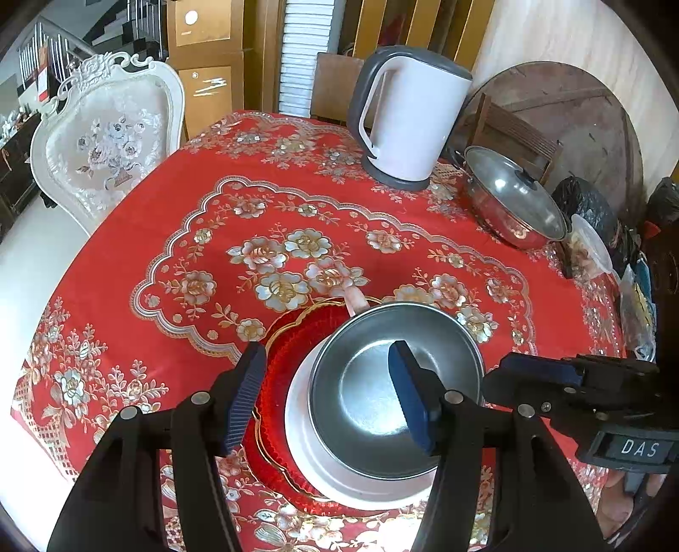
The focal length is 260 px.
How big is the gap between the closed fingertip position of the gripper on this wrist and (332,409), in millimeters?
48

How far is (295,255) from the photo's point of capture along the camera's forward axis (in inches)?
12.96

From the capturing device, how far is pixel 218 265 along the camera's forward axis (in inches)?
12.18

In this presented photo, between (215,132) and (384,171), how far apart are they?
39.1cm

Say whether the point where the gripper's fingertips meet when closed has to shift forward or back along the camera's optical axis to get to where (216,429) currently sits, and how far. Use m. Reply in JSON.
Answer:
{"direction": "back", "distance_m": 0.066}

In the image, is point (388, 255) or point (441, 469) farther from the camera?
point (388, 255)

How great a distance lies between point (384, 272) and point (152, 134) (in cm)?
74.2

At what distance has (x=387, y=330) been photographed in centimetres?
15.7

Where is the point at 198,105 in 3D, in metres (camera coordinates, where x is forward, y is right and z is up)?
(0.871, -0.566, 0.768)

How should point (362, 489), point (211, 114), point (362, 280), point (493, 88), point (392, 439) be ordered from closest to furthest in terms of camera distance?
point (362, 489) < point (392, 439) < point (362, 280) < point (493, 88) < point (211, 114)

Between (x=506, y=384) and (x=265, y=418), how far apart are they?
0.489 ft

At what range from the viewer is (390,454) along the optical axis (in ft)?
0.415

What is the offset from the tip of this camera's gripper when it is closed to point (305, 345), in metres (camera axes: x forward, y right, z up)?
(0.066, -0.016, -0.016)

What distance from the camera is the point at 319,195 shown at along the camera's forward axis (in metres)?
0.401

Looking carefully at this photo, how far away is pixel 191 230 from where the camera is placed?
13.13 inches

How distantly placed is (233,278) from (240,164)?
0.247 meters

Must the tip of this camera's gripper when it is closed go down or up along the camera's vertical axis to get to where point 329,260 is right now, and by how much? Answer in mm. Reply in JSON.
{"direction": "up", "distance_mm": 58}

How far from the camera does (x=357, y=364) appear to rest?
6.52 inches

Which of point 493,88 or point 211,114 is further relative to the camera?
point 211,114

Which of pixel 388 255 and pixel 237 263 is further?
pixel 388 255

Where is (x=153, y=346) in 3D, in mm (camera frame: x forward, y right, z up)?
(241, -195, -77)

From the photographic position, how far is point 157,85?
17.76 inches

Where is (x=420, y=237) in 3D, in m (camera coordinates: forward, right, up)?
(0.381, 0.145, 0.063)

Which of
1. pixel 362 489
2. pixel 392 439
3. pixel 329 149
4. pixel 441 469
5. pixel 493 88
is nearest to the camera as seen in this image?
pixel 441 469

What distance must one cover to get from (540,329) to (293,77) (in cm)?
112.0

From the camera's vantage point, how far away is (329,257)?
0.335 meters

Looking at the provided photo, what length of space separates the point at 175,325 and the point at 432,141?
1.510ft
